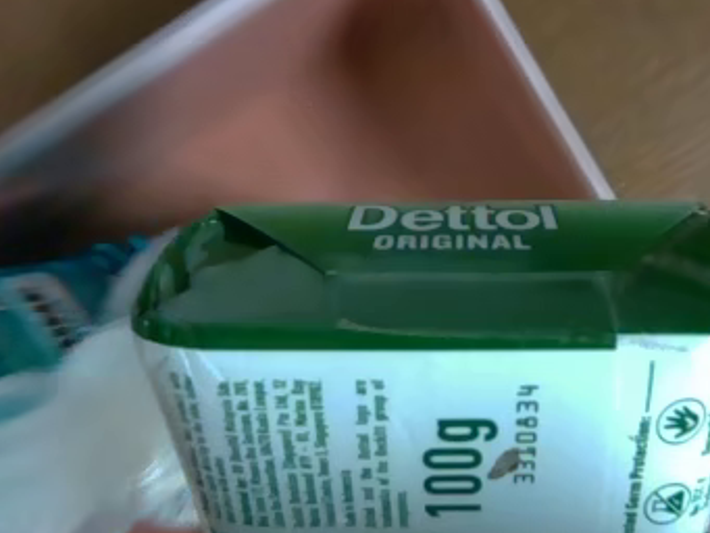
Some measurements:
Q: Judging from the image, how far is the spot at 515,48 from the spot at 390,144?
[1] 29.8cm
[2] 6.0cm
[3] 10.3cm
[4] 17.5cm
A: [3]
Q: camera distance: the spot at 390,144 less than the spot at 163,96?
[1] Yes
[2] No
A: [2]
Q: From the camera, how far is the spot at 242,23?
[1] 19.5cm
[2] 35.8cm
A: [1]
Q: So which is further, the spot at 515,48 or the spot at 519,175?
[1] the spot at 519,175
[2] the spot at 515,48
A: [1]
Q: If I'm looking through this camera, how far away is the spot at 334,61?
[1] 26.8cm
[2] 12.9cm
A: [1]
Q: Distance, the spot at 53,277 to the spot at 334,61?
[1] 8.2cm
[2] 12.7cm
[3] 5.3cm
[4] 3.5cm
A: [2]
